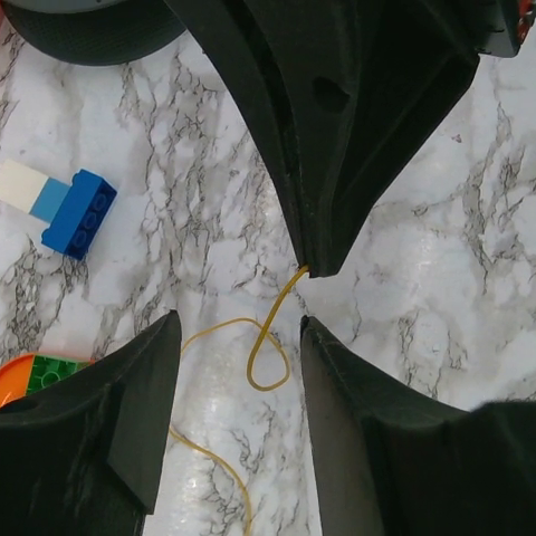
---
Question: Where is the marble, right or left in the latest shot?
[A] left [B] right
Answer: [B] right

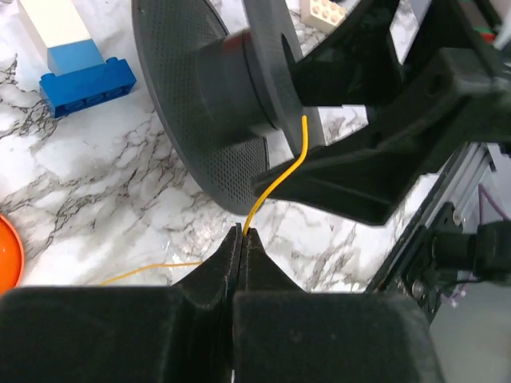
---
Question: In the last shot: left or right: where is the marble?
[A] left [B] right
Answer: [A] left

